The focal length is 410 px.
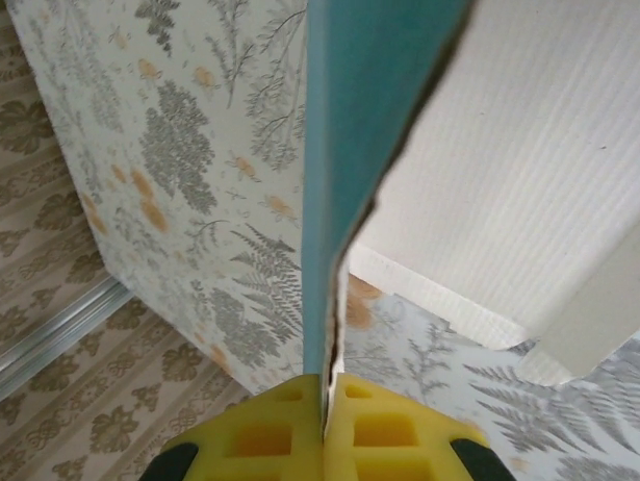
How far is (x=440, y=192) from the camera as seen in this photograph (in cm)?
20.2

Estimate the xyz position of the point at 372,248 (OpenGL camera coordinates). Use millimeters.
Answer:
(33, -5, -256)

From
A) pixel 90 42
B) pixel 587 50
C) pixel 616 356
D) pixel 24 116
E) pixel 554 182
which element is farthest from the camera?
pixel 24 116

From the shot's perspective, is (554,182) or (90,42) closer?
(554,182)

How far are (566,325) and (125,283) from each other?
63.0 centimetres

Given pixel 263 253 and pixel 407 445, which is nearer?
pixel 407 445

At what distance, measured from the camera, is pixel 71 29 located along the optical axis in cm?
30.9

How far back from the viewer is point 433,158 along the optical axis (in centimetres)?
19.2

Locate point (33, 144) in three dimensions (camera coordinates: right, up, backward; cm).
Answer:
(-32.6, 10.9, -45.6)

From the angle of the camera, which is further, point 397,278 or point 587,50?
point 397,278

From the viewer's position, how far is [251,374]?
0.553 metres

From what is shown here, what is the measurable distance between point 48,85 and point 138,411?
1.595 ft

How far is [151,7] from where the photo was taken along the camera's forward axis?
0.802ft

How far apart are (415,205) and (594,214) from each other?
80 mm

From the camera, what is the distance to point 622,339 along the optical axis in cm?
19.3

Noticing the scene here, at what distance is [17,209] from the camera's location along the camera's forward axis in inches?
19.19

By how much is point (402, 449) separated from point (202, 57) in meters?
0.246

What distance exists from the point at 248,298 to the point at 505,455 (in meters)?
0.261

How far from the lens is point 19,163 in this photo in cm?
45.6

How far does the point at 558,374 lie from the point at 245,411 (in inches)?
8.72

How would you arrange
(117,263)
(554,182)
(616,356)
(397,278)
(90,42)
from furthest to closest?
(117,263)
(90,42)
(397,278)
(616,356)
(554,182)

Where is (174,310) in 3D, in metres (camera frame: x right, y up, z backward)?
(-0.212, -0.102, -0.587)

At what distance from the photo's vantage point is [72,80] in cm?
35.6
